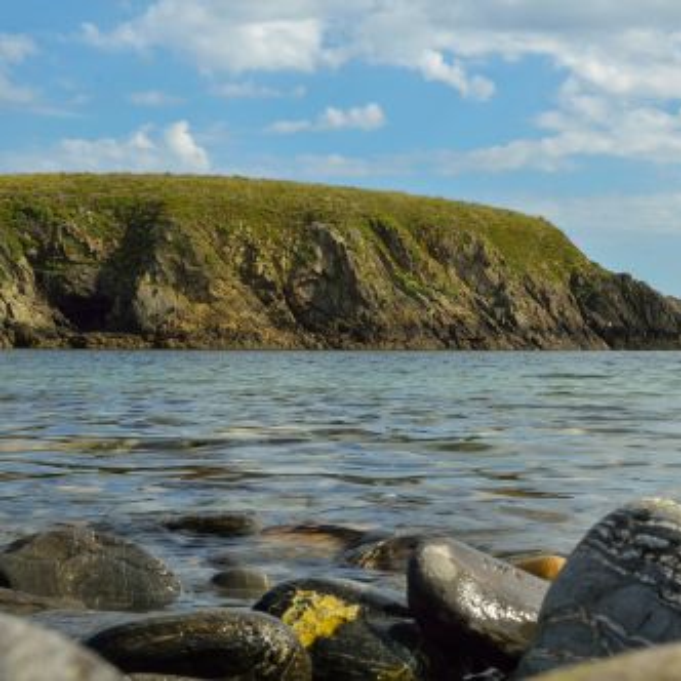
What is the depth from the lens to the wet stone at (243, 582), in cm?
749.2
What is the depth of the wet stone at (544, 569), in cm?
750.4
